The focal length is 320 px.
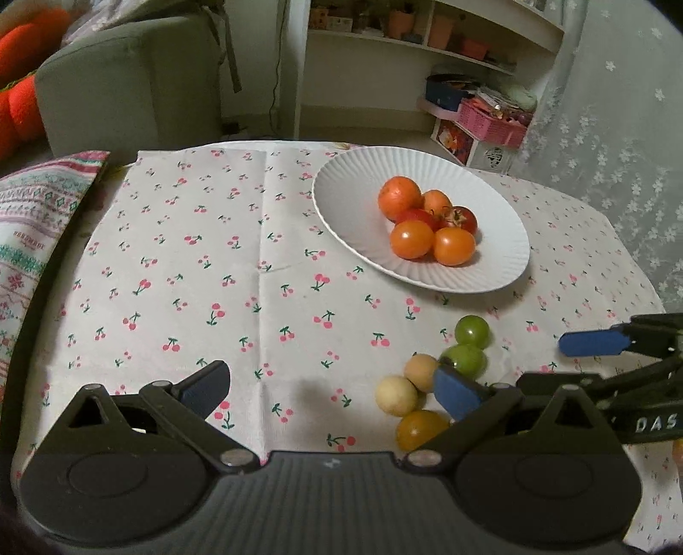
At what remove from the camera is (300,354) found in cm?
21.5

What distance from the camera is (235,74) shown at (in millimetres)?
652

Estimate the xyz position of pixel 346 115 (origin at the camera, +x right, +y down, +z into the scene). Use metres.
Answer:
(0.061, -0.760, 1.218)

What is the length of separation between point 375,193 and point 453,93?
43.05 inches

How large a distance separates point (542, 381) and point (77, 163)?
0.49 meters

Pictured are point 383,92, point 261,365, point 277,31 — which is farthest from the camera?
point 383,92

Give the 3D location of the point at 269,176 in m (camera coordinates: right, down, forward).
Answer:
(-0.072, -0.131, 0.341)

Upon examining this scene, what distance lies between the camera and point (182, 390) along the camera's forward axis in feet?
0.31

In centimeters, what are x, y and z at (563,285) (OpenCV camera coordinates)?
(26.2, -0.7, 29.3)

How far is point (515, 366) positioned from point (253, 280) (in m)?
0.23

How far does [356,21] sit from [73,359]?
122.3cm

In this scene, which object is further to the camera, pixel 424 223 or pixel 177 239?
pixel 177 239

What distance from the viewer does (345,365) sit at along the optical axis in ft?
0.70

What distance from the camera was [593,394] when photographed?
10.2 centimetres

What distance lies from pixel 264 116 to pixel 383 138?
0.50m

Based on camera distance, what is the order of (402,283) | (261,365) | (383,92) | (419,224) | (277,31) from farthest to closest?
1. (383,92)
2. (277,31)
3. (402,283)
4. (419,224)
5. (261,365)

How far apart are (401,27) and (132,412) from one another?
129.8 centimetres

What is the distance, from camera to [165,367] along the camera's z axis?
0.638 ft

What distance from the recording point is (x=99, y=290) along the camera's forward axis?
0.22 metres

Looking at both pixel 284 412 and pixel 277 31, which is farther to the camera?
pixel 277 31

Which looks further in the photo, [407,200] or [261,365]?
[407,200]

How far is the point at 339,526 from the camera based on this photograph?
0.138ft

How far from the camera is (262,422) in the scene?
0.597 feet
